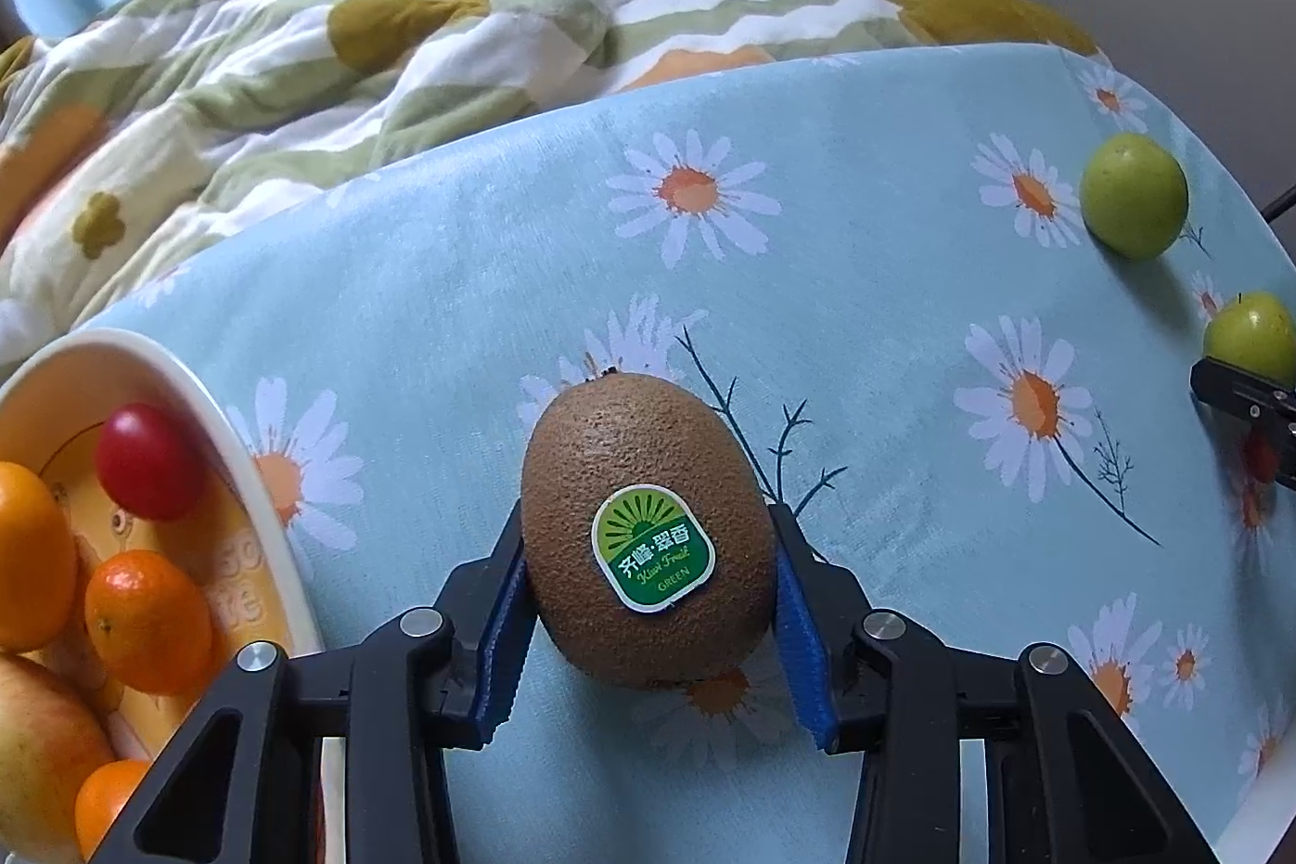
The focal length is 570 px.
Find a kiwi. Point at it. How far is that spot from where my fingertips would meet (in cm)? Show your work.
Where the fingertips would meet: at (653, 519), depth ≈ 13.1 cm
Kiwi: at (650, 536), depth ≈ 9.1 cm
Forward = object depth − fingertip depth = 9.1 − 13.1 = -4.0 cm
Right of the fingertips ≈ 0.0 cm
Down from the fingertips ≈ -0.8 cm
Straight-line distance = √(forward² + right² + down²) = √((-4.0)² + 0.0² + (-0.8)²) = 4.1 cm
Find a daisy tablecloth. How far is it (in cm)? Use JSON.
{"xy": [891, 323], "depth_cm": 16.1}
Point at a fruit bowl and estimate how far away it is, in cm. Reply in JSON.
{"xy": [226, 537], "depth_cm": 11.5}
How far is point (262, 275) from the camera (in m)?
0.155
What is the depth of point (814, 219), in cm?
17.3
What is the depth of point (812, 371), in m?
0.153
